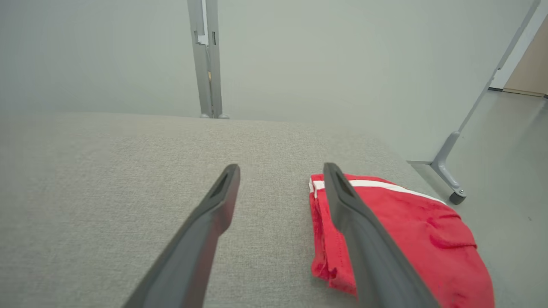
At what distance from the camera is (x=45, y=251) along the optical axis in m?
0.190

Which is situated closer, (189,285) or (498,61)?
(189,285)

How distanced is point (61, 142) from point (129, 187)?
18.0cm

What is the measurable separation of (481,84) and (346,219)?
104.6cm

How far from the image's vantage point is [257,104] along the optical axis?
0.757 meters

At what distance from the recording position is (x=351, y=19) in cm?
61.5

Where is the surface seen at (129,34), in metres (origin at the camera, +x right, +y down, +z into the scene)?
(-0.420, -0.348, 0.602)

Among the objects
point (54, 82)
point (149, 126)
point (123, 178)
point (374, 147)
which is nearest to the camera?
point (123, 178)

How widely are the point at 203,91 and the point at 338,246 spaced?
0.672m

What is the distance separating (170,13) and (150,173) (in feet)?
1.734

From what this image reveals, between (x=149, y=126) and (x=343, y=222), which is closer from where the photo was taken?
(x=343, y=222)

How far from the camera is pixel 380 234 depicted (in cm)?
6.7

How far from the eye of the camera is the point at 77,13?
0.559 meters

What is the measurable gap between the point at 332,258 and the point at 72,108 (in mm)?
957

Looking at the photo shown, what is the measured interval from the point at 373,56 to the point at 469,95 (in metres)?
0.443

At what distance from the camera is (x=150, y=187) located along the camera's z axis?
0.868 ft

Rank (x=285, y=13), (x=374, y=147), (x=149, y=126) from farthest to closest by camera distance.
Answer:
(x=285, y=13) > (x=374, y=147) > (x=149, y=126)

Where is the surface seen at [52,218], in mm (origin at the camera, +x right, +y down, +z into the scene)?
(-238, 71, 216)

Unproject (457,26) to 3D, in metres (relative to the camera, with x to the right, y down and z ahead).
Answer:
(0.584, -0.401, 0.634)

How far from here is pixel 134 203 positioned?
9.58 inches

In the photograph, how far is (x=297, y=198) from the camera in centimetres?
28.1

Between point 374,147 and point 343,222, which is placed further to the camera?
point 374,147

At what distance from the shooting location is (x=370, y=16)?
0.612 m
